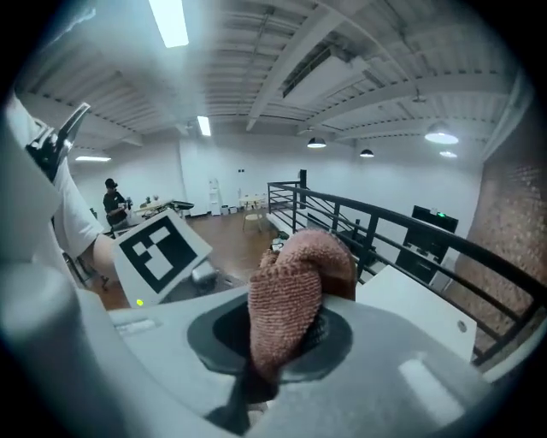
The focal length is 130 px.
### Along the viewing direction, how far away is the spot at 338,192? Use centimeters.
The camera sees the spot at 338,192 at a depth of 572.9 centimeters.

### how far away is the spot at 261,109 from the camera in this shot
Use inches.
The depth of the spot at 261,109 is 90.3 inches.

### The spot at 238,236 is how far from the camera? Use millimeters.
The spot at 238,236 appears at a camera distance of 2833 millimeters.

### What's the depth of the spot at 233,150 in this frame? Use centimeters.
Looking through the camera, the spot at 233,150 is about 379.7 centimeters away.

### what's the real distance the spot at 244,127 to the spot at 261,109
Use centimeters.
The vector from the spot at 244,127 to the spot at 261,109 has a length of 162.8 centimeters.

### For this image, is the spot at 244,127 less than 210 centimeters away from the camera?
no

